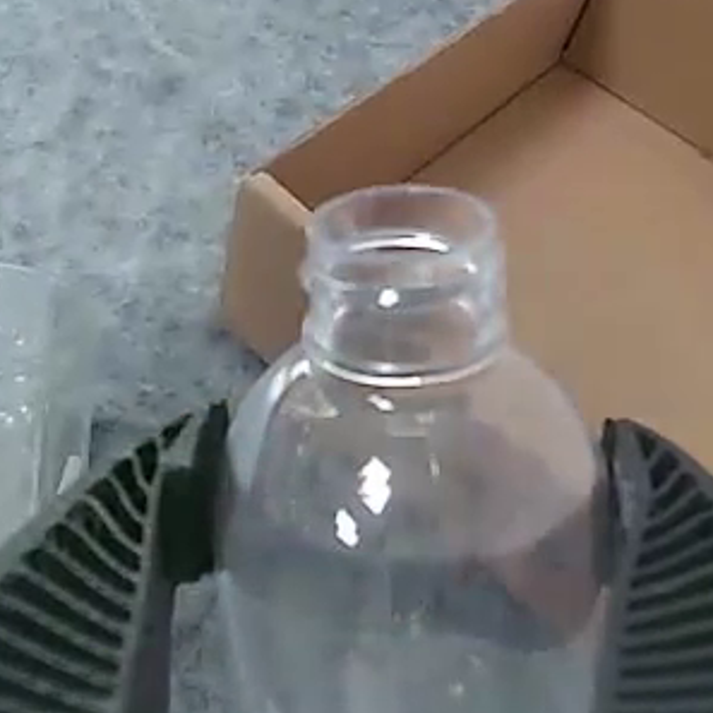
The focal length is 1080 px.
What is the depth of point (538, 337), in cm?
27.1
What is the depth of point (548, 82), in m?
0.328
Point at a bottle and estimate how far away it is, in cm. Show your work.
Location: (414, 598)
Endpoints: (224, 494), (601, 494)
Size in the image = 601 - 224 = 377 px
Physical size ≈ 4.1 cm
Distance = focal length · physical size / size in the image = 1080 · 4.1 / 377 = 11.7 cm
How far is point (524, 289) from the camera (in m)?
0.279
